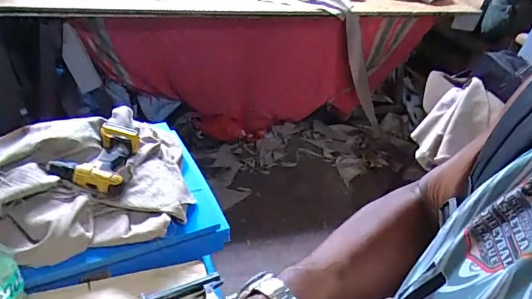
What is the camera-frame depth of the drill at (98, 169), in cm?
112.2
